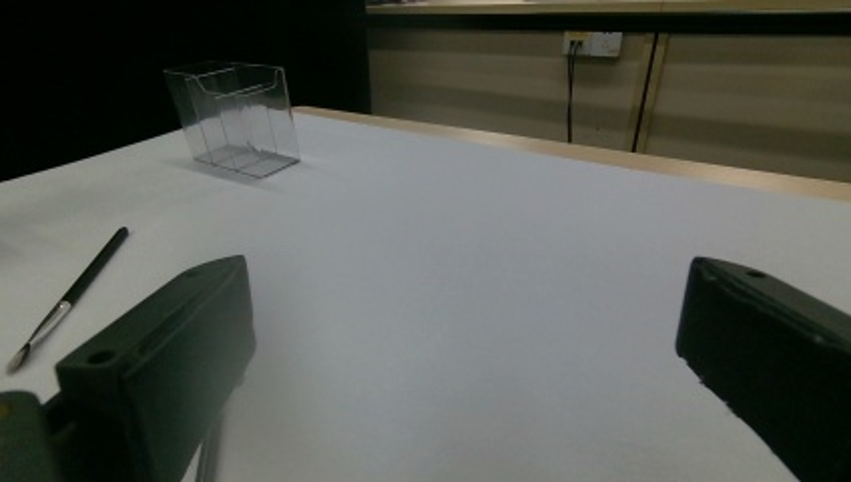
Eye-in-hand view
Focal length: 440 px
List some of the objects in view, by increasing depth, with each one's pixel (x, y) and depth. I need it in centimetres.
1. clear plastic container: [233, 115], 42.3 cm
2. white power outlet: [605, 45], 131.7 cm

